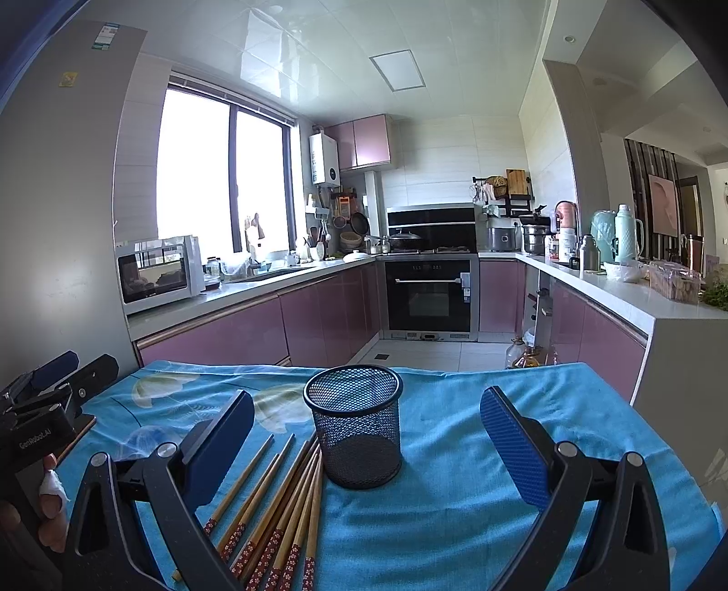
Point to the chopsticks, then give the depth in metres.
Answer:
[282, 505], 0.209 metres

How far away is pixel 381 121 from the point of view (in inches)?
92.61

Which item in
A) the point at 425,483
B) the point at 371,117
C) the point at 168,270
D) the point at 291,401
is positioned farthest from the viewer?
the point at 371,117

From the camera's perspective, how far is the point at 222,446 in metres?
0.077

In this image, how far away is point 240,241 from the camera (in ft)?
6.063

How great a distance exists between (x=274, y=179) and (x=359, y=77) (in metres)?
1.174

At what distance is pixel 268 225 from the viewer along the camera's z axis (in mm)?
2196

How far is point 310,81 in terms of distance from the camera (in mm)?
1598

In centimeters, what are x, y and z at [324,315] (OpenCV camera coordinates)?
(-25.2, 0.3, 169.2)

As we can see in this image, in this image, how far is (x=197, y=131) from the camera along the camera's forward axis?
130.3 centimetres

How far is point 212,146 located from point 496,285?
2.451 m

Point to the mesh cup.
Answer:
(354, 425)

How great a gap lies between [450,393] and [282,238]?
7.680ft

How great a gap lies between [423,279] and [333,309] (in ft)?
3.123

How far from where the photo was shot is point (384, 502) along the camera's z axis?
0.212 metres

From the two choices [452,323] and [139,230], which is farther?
[452,323]

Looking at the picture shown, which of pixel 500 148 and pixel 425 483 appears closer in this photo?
pixel 425 483

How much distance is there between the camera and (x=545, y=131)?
146.2 cm

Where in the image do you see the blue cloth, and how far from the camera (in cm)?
(455,455), 26.0 cm

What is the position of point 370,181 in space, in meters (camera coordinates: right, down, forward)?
(0.054, -1.439, 2.770)
